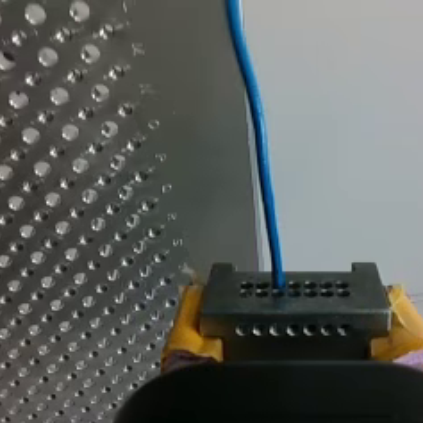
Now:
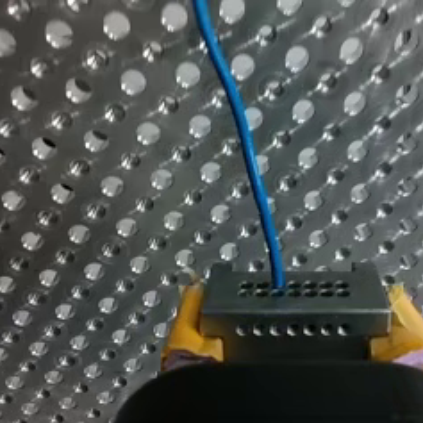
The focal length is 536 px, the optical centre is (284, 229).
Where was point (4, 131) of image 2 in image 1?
out of view
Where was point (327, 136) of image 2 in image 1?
[54, 154]
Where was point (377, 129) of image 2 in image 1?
[92, 151]
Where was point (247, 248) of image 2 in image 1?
[6, 233]
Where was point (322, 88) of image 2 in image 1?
[41, 121]
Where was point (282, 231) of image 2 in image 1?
[33, 221]
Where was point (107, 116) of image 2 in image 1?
out of view
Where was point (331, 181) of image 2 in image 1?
[64, 186]
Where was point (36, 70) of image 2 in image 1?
out of view
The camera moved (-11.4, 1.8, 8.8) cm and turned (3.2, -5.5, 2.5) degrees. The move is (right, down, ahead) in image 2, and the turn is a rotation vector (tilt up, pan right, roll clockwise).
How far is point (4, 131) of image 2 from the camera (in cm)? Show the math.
Same point in image 1: out of view, so can't triangulate
Estimated depth ≈ 20.2 cm
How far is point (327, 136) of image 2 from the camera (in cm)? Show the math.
Same point in image 1: (54, 154)
Lens distortion: small
Corrected for the turn = (54, 154) rotated by (-3.2, 5.5, -2.5) degrees = (112, 195)
Parallax in x = 112 - 327 = -215 px
Pixels from centre = 112 - 284 = -172 px
Depth = (focal length · move right - pixels from centre · move ahead) / parallax = (536 · (-11.4) - (-172) · 8.8) / (-215) = (-6110.4 - (-1513.6)) / (-215) = -4596.8 / (-215) = 21.4 cm
